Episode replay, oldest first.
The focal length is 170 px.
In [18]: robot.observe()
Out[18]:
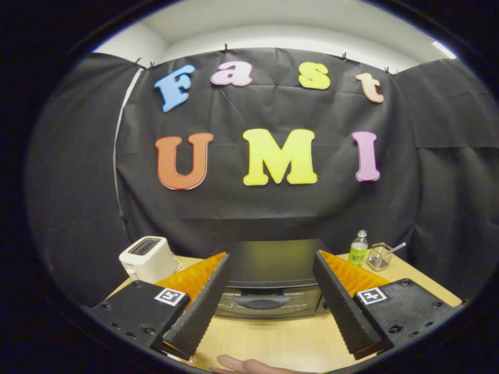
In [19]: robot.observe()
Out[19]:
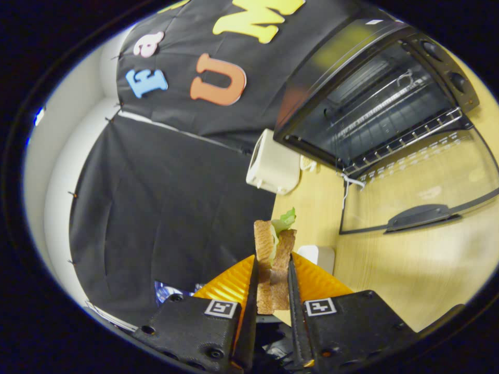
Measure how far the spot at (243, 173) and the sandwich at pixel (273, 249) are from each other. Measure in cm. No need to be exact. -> around 93 cm
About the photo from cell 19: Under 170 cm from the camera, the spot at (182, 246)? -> yes
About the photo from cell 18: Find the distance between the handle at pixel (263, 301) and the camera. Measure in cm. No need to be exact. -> around 24 cm
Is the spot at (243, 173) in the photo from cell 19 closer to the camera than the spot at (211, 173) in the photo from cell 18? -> no
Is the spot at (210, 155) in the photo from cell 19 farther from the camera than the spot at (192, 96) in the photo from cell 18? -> yes
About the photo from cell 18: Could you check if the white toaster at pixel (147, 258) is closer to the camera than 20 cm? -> no
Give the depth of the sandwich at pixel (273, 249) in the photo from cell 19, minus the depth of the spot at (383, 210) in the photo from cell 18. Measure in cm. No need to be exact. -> -58 cm
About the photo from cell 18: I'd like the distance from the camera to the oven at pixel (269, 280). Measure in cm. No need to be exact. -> around 28 cm
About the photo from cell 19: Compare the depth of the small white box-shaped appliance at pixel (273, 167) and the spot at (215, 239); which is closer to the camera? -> the small white box-shaped appliance at pixel (273, 167)
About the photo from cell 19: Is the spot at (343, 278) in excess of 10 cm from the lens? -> yes
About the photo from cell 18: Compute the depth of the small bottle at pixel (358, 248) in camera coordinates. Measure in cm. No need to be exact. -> around 43 cm
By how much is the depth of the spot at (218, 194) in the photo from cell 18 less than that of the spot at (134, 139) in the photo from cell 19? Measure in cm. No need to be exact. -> 18 cm
